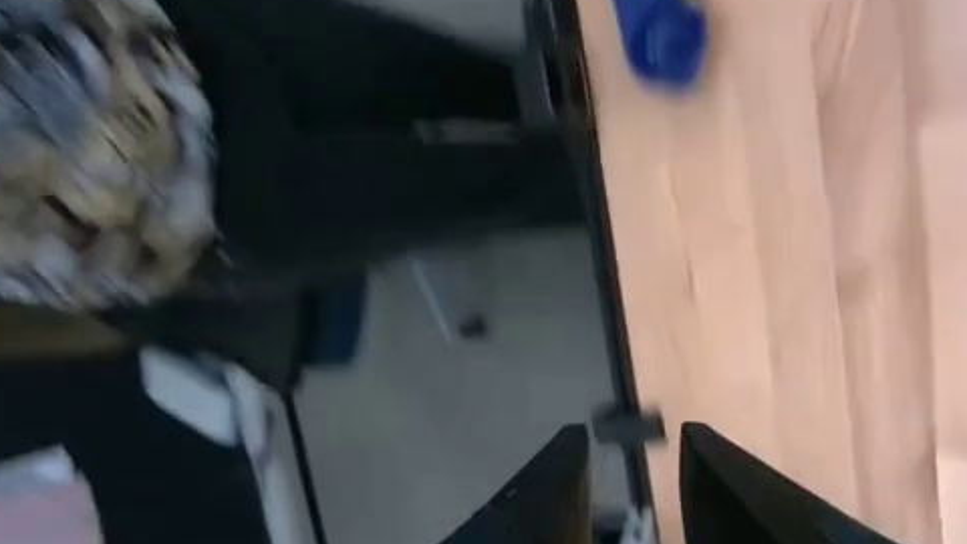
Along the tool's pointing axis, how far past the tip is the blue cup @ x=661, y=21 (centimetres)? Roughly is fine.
34

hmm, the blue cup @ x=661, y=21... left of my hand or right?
right

